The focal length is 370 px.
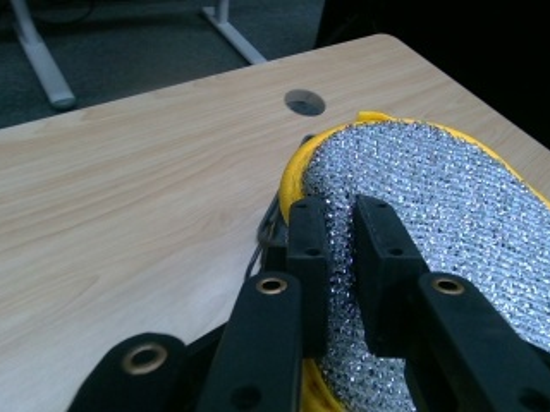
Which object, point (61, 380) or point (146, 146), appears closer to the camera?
point (61, 380)

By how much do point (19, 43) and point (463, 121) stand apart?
1.56 meters

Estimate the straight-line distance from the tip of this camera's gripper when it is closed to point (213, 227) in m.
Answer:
0.21

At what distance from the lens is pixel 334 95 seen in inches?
17.66

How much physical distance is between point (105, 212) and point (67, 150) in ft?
0.25

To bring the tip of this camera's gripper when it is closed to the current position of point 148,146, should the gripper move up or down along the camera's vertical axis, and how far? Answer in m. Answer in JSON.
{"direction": "up", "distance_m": 0.061}

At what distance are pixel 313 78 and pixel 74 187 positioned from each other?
29.7 cm

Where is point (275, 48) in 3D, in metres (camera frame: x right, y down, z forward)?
(0.006, -0.715, 1.688)

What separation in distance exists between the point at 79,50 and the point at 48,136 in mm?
1325

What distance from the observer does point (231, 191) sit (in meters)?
0.34

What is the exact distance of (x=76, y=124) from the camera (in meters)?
0.35

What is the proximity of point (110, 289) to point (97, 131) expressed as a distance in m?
0.16

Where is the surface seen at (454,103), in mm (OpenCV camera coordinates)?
(241, -138, 483)

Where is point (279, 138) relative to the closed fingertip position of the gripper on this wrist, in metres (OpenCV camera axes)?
(-0.013, -0.077, 0.276)

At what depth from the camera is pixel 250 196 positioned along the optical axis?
33.6 centimetres

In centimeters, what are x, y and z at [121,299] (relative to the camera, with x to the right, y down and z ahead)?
(-10.6, 6.5, 26.5)

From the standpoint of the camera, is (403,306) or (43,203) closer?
(403,306)

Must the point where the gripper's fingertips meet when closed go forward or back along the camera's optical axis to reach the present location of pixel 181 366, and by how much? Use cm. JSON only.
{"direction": "back", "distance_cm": 5.5}

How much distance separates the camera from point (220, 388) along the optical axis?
49mm

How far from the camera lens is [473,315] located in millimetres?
60

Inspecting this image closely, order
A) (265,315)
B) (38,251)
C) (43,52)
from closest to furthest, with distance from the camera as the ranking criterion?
(265,315) < (38,251) < (43,52)

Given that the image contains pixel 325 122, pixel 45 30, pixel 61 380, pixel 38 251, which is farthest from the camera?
pixel 45 30

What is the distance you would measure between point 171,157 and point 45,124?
115 mm

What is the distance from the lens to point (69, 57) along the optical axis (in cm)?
139.7

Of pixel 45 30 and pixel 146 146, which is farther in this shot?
pixel 45 30

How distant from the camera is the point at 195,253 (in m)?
0.29

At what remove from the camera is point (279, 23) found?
1.84 meters
